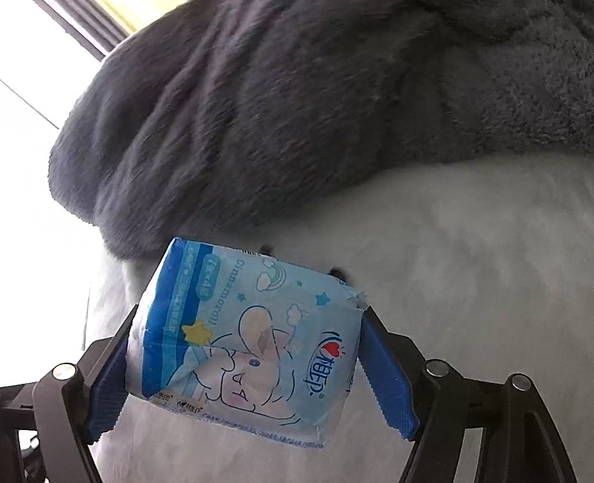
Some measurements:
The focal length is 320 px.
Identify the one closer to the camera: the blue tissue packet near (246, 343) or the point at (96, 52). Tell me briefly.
The blue tissue packet near (246, 343).
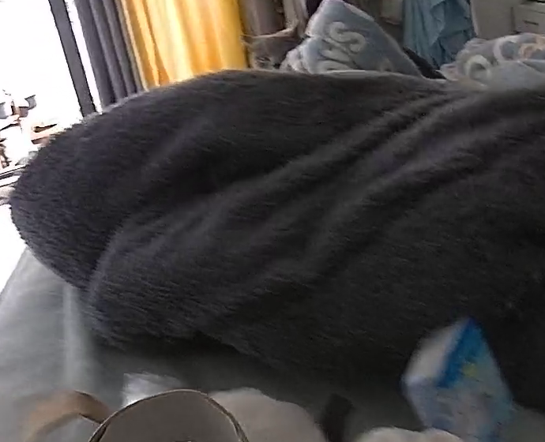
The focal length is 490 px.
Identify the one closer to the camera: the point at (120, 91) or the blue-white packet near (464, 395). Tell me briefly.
The blue-white packet near (464, 395).
